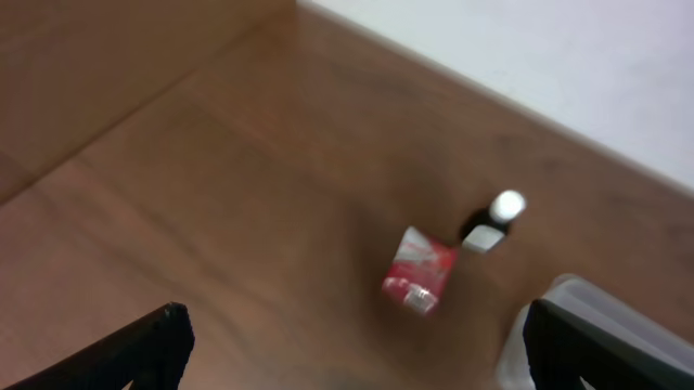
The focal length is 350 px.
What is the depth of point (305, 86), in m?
0.631
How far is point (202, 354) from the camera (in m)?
0.401
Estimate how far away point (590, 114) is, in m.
0.582
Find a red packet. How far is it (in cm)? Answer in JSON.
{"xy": [425, 259], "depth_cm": 44.5}
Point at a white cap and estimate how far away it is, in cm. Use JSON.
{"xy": [506, 206], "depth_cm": 40.6}
